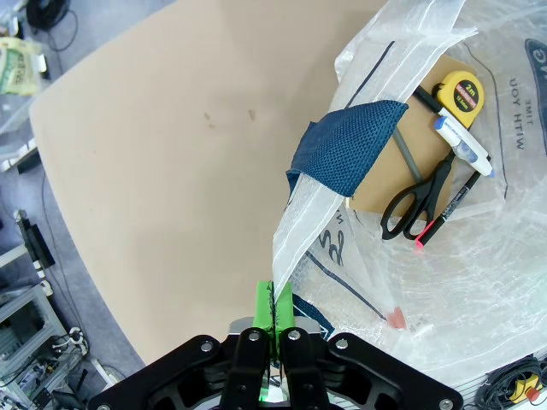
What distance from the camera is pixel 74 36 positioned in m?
1.17

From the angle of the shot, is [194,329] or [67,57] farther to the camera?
[67,57]

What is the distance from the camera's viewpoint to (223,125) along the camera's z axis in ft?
1.23

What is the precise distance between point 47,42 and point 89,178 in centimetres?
160.3

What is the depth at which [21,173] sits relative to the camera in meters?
1.54

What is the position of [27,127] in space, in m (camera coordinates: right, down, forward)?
(-1.593, -0.588, 1.427)

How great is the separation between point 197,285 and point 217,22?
37.4 centimetres

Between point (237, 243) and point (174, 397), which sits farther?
point (237, 243)

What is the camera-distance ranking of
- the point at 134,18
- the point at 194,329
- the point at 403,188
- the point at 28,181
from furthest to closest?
the point at 28,181 → the point at 134,18 → the point at 194,329 → the point at 403,188

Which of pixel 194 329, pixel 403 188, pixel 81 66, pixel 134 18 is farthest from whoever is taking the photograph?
pixel 134 18

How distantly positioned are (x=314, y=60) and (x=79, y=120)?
1.154 feet

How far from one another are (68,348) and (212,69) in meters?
2.38

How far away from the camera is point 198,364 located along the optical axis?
0.09 metres

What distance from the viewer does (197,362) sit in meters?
0.09

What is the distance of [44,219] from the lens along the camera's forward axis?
161.6 centimetres

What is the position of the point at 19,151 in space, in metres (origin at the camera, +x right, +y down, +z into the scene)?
(-1.696, -0.450, 1.465)

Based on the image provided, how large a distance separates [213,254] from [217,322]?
0.12m

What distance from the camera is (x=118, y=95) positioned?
1.214 ft

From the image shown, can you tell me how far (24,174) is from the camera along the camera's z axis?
1.53m

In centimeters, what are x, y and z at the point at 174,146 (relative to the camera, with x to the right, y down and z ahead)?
(-14.0, -9.9, 38.8)

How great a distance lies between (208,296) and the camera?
457mm

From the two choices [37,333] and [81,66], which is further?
[37,333]

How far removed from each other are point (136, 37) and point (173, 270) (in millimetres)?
347
